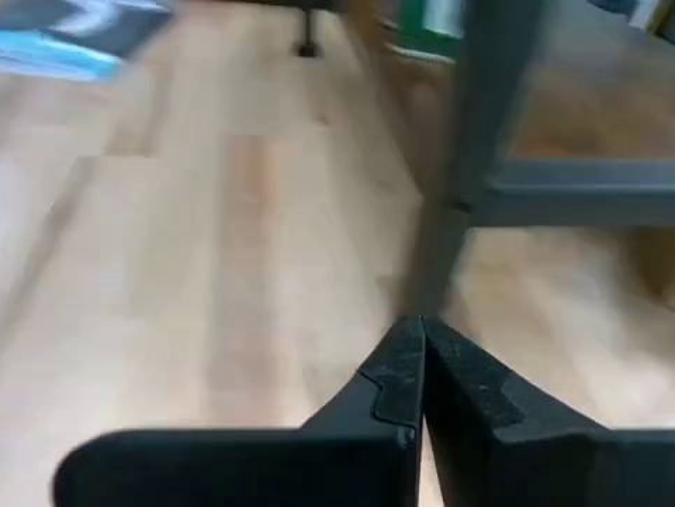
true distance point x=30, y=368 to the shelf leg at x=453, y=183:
19.2 centimetres
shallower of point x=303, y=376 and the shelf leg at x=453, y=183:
the shelf leg at x=453, y=183
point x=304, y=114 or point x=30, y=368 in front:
point x=30, y=368
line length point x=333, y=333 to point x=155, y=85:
30.5 centimetres
